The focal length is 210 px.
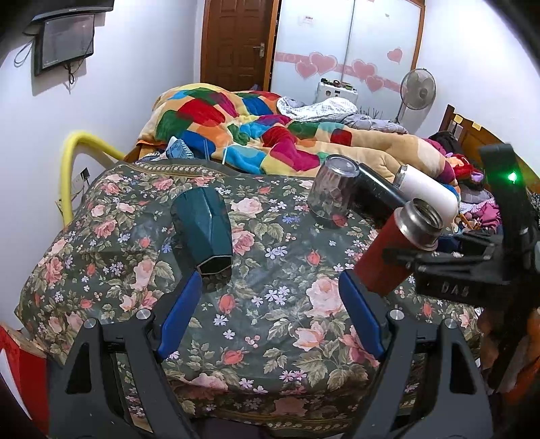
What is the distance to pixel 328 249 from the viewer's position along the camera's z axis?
0.921ft

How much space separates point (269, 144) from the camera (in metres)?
0.691

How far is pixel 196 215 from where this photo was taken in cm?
22.1

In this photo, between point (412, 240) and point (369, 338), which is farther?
point (412, 240)

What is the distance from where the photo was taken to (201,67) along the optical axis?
6.899 ft

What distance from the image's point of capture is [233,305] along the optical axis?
21.6cm

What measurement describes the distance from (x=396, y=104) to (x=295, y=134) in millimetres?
1878

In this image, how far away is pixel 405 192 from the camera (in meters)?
0.310

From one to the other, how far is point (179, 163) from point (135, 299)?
1.320 ft

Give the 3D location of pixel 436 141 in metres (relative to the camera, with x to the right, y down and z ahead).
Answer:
(1.194, -0.545, 1.062)

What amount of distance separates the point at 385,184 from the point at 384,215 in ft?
0.168

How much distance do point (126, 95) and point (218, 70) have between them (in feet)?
5.029

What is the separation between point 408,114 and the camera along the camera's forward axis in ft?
5.602

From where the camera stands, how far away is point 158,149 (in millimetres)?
666

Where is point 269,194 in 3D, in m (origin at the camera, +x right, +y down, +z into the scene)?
(-0.002, -0.039, 0.351)

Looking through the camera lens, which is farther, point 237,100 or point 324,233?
point 237,100

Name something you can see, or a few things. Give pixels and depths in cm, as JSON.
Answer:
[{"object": "dark green faceted cup", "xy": [204, 232], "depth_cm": 21.1}, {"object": "floral cloth", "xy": [270, 320], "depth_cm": 20.7}, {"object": "colourful blanket", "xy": [252, 134], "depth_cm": 74.7}]
